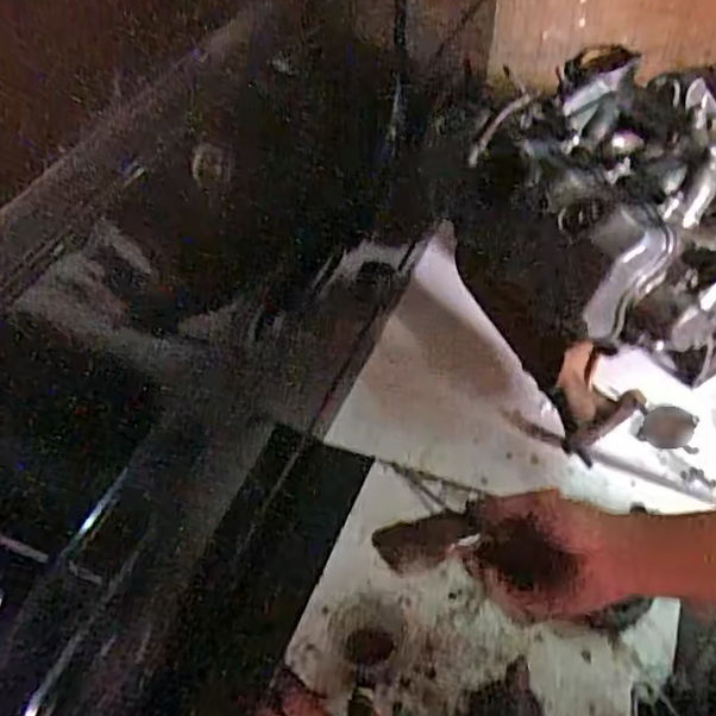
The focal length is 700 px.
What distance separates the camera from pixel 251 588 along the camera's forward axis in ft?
2.528

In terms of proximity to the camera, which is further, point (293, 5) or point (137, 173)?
point (137, 173)

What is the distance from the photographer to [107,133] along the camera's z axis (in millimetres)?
772

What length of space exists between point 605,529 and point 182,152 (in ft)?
1.980

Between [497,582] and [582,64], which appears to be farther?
[582,64]

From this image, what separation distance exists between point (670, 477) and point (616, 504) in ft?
0.227

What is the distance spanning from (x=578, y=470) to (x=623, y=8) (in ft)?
2.093

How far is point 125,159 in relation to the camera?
2.583 ft

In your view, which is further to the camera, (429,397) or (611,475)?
(429,397)

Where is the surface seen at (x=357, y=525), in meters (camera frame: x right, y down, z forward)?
(0.000, 0.190, 0.814)

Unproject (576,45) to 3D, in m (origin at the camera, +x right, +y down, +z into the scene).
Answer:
(0.322, -0.461, 1.006)

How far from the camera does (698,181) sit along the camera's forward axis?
0.666 m

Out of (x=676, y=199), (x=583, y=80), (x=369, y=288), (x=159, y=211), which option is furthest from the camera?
(x=369, y=288)

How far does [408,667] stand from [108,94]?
26.13 inches

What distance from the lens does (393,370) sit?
92.5 centimetres

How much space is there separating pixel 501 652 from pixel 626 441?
287mm

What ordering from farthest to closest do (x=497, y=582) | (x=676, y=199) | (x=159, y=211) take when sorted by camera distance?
(x=159, y=211)
(x=676, y=199)
(x=497, y=582)

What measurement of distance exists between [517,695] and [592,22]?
86.2 centimetres

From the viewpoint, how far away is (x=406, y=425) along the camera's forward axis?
0.885 m

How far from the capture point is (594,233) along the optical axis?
0.619 metres

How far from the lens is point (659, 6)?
3.057ft

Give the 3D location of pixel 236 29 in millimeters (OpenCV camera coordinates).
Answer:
(-123, -331, 694)

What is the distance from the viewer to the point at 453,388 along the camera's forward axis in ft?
2.970
